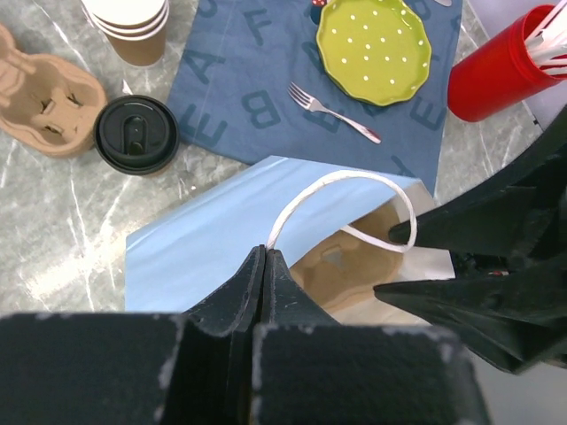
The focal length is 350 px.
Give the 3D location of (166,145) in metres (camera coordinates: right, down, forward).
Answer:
(-0.125, -0.075, 0.374)

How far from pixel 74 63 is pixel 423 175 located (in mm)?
530

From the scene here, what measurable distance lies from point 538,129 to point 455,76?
208mm

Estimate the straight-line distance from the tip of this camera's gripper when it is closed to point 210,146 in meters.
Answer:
0.358

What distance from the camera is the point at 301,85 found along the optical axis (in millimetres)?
522

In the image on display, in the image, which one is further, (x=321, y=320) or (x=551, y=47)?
(x=551, y=47)

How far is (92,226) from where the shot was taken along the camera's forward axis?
17.39 inches

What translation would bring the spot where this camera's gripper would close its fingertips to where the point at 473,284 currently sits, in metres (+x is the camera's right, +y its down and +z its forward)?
(0.092, 0.014, 0.005)

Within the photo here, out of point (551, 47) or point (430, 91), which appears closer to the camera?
point (551, 47)

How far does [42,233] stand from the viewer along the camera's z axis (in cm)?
42.7

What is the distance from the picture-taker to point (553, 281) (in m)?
0.120

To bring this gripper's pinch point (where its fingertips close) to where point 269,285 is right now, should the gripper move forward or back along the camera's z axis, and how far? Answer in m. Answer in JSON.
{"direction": "back", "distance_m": 0.049}

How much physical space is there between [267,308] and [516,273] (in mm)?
111

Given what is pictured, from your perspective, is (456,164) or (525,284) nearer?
(525,284)

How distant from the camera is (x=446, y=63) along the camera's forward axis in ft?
1.917

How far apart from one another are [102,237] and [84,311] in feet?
0.307

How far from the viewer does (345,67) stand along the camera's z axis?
53.5cm

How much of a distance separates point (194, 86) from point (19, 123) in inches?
8.39

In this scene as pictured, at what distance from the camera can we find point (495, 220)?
0.591 feet

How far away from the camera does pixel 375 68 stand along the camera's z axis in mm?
549

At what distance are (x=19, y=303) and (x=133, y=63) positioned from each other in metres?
0.335

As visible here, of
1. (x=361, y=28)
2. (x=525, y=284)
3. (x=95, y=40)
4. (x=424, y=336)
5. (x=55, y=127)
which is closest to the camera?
(x=424, y=336)

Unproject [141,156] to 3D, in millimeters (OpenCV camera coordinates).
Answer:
(-146, -61, 359)

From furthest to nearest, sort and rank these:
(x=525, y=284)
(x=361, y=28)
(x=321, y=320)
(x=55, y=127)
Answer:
(x=361, y=28) → (x=55, y=127) → (x=525, y=284) → (x=321, y=320)

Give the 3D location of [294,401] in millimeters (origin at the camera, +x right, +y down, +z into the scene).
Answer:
(1, 16, 29)

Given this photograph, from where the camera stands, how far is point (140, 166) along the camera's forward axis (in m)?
0.372

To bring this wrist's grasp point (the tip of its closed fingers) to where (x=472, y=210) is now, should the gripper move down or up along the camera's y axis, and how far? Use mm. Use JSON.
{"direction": "up", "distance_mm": 20}
